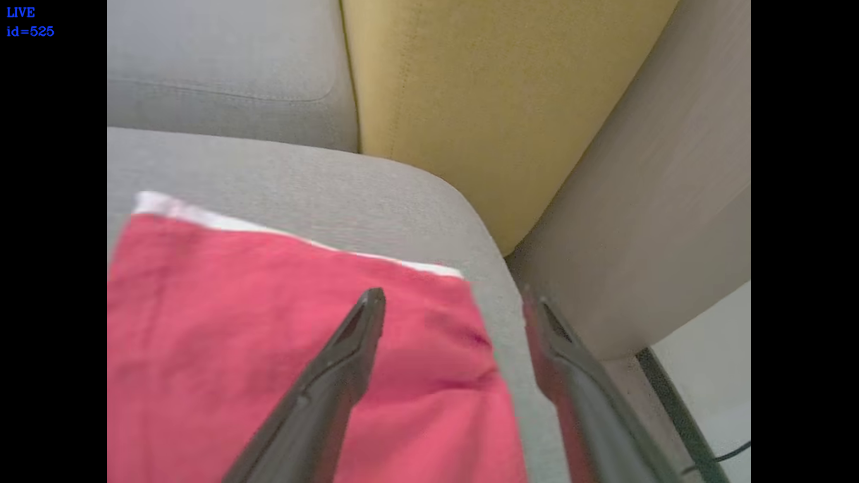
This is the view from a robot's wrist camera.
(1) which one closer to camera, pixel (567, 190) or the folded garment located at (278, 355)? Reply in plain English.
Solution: The folded garment located at (278, 355) is nearer the lens.
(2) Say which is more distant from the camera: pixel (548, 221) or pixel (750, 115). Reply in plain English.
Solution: That would be pixel (548, 221).
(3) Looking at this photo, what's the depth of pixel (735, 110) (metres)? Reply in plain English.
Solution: It's roughly 0.346 meters from the lens.
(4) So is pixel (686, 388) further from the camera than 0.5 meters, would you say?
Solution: yes
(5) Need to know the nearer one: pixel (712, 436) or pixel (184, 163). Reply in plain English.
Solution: Pixel (184, 163) is closer to the camera.
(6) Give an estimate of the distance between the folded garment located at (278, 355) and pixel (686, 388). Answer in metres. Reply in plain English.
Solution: 0.758 meters or so.
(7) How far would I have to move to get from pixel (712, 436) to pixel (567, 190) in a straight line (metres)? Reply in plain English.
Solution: Close to 0.525 meters.
